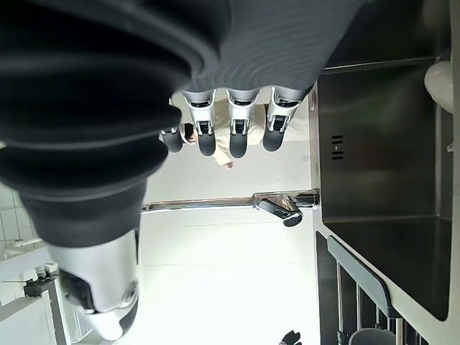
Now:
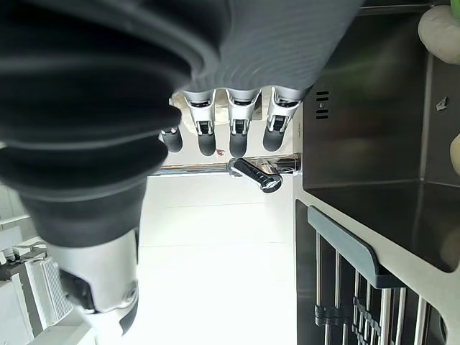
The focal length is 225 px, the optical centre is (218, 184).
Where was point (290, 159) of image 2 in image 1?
[309, 195]
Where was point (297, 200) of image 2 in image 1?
[317, 232]
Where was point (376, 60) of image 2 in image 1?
[387, 107]
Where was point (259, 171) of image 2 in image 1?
[281, 208]
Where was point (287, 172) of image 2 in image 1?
[306, 206]
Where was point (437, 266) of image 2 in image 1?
[431, 312]
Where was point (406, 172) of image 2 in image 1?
[422, 207]
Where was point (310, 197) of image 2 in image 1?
[329, 230]
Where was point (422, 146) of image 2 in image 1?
[436, 183]
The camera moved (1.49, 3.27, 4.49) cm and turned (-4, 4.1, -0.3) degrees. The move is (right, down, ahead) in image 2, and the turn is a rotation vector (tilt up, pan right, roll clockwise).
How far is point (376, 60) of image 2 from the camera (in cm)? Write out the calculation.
In image 1: (387, 107)
Lens distortion: small
With the camera's turn undone = (387, 107) rotated by (4, -4.1, 0.3) degrees = (367, 94)
Disparity in y = 94 − 60 = 34 px
Pixels from centre = 94 − 184 = -90 px
Depth = (focal length × move down − pixels from centre × move ahead) / disparity = (225 × 3.27 − (-90) × 4.49) / 34 = (735.75 − (-404.1)) / 34 = 1139.85 / 34 = 33.5 cm
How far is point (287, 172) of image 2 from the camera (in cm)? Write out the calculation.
In image 1: (306, 206)
Lens distortion: small
With the camera's turn undone = (306, 206) rotated by (4, -4.1, 0.3) degrees = (287, 190)
Disparity in y = 190 − 172 = 18 px
Pixels from centre = 190 − 184 = 6 px
Depth = (focal length × move down − pixels from centre × move ahead) / disparity = (225 × 3.27 − 6 × 4.49) / 18 = (735.75 − 26.94) / 18 = 708.81 / 18 = 39.4 cm
